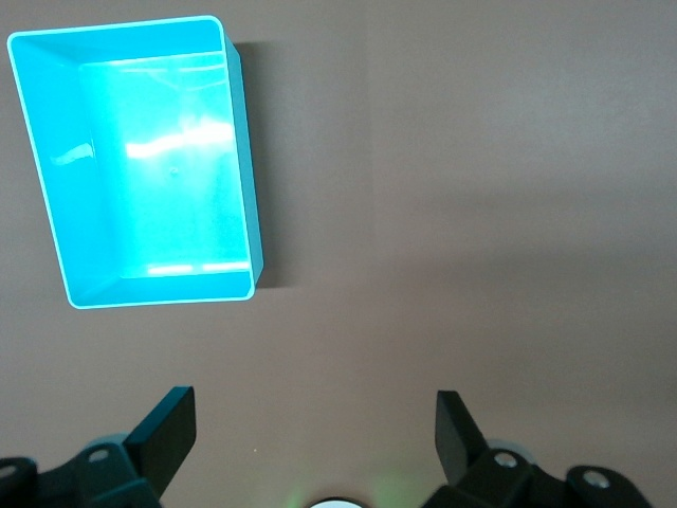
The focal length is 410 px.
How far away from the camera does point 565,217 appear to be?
573mm

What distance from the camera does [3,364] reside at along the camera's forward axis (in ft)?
2.13

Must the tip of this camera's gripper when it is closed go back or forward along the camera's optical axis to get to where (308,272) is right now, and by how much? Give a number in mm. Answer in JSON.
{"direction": "forward", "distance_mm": 438}

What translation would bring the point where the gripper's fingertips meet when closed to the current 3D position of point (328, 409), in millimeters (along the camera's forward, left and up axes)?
(490, 11, -178)

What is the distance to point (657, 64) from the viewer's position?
0.52 m

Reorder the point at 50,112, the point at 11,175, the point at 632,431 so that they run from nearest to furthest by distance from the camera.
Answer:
the point at 50,112 < the point at 11,175 < the point at 632,431

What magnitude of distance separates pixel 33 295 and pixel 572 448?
2.903ft

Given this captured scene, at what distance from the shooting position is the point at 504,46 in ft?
1.72

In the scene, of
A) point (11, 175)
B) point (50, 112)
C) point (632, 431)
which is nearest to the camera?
point (50, 112)

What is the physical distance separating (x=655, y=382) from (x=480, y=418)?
271 millimetres

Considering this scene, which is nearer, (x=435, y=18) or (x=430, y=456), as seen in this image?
(x=435, y=18)

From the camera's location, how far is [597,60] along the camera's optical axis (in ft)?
1.72

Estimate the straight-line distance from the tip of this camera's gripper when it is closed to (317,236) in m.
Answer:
0.44

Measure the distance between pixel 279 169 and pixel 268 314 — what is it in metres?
0.21

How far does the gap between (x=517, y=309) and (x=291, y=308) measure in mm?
337

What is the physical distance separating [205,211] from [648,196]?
0.62 meters

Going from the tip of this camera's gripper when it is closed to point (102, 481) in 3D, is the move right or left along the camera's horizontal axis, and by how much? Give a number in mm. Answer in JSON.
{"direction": "left", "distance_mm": 47}

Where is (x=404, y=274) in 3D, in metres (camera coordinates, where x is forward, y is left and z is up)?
(0.599, -0.091, -0.023)

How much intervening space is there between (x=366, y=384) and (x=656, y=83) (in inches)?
22.66

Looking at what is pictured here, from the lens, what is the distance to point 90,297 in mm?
535

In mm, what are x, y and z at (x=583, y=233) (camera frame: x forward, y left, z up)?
(577, -343, 36)

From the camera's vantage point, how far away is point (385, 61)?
1.744 ft

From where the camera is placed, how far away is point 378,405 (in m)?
0.65

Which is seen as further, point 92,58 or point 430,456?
point 430,456

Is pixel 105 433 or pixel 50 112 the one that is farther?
pixel 105 433

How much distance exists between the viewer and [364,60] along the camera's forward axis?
532 millimetres

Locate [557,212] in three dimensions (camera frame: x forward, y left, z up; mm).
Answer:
(572, -303, 65)
